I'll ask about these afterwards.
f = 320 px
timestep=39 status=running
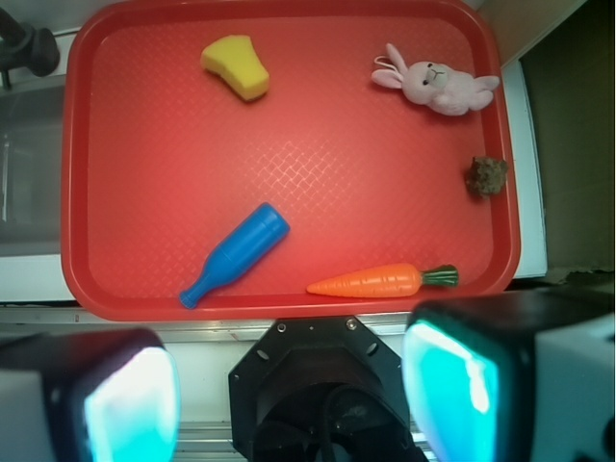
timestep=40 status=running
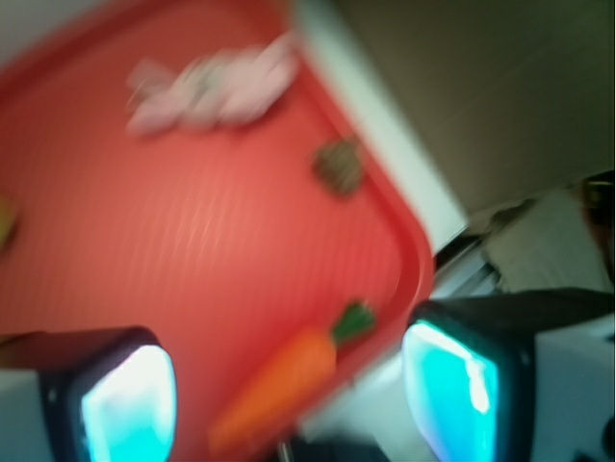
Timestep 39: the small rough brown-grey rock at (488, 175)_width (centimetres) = 3.5
